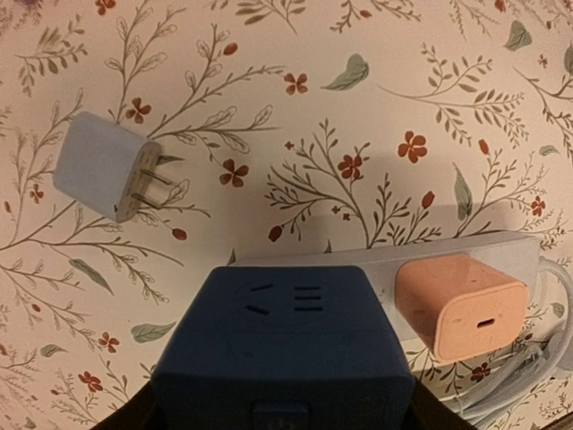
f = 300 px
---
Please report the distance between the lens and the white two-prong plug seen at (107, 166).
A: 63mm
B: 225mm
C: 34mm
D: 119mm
D
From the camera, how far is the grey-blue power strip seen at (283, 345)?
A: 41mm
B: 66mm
B
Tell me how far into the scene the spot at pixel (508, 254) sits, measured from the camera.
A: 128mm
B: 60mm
A
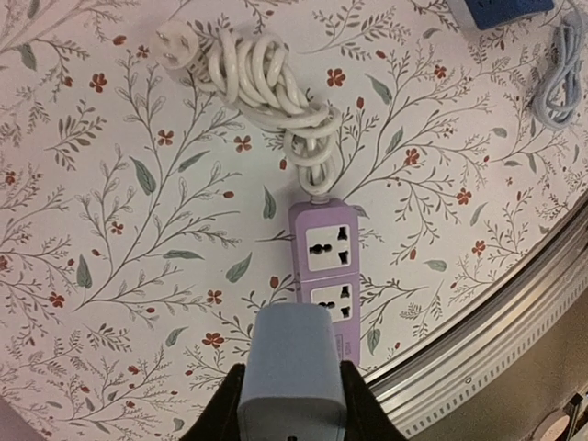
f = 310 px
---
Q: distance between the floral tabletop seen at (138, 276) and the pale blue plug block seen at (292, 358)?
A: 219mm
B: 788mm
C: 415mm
A
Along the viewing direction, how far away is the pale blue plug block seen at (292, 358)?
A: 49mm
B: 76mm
B
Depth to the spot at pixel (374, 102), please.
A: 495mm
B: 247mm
B
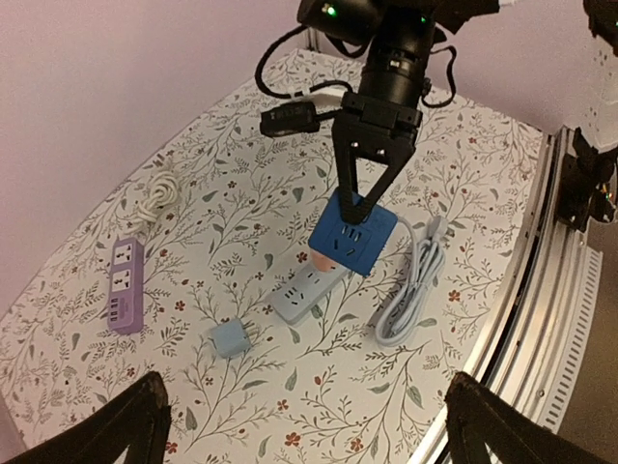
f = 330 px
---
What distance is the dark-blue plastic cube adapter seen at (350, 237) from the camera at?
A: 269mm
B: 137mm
A
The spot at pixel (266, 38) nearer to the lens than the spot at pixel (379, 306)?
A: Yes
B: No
B
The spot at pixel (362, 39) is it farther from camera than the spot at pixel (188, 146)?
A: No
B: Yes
A
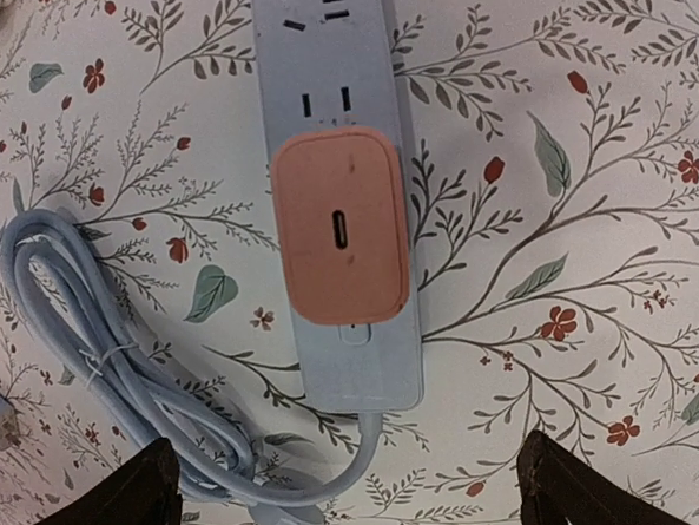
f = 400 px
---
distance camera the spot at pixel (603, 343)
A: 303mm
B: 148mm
B
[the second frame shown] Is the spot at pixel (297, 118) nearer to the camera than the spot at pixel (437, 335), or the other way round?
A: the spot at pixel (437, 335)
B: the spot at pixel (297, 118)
B
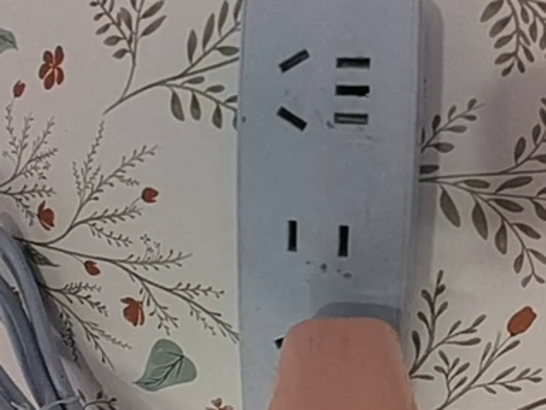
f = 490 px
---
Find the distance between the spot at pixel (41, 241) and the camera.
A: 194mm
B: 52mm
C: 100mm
A
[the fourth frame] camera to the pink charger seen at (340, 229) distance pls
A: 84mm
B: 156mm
A
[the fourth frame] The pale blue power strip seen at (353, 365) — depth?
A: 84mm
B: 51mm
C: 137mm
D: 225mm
C
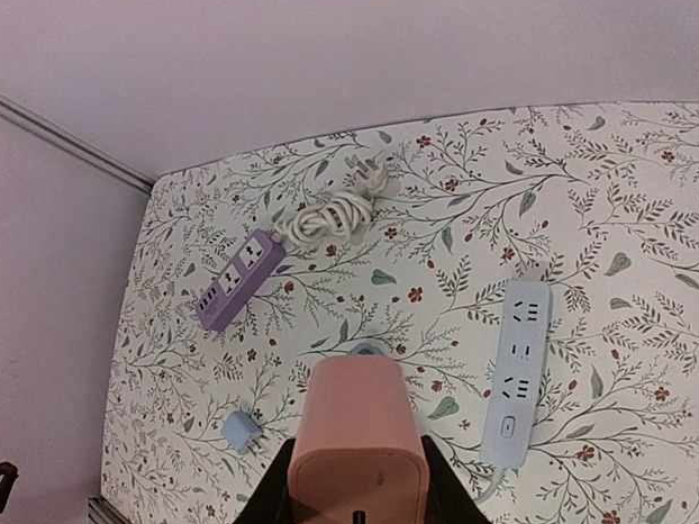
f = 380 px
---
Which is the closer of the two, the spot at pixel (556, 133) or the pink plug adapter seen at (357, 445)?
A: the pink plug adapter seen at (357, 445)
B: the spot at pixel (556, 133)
A
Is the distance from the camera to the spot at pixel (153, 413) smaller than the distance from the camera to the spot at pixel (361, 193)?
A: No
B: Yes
A
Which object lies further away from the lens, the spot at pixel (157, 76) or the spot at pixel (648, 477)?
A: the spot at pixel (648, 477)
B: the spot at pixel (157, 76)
B
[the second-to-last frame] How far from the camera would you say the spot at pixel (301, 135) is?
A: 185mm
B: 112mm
B
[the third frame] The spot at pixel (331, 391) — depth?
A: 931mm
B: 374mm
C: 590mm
B
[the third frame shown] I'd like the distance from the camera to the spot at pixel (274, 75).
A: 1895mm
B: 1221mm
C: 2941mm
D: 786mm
D
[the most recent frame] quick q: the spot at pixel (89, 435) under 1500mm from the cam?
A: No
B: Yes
B
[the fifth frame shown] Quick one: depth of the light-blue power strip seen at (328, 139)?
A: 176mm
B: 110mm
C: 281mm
B
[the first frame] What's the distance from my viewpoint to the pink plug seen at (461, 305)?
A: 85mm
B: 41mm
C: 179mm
A
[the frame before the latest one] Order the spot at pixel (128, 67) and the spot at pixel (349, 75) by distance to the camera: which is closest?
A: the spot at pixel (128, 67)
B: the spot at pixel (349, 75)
B
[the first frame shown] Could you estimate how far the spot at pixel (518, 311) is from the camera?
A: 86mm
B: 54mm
A
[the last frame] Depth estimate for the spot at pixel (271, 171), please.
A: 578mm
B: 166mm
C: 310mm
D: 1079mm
A
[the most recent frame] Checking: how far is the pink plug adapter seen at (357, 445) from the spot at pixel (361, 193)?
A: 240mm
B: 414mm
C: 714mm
B
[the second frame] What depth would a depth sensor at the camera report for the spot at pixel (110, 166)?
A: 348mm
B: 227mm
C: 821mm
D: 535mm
B
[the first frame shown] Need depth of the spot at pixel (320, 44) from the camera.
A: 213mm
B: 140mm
B
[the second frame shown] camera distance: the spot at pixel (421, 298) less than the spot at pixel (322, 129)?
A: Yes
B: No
B
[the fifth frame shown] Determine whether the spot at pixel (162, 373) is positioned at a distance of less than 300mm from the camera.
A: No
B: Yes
B
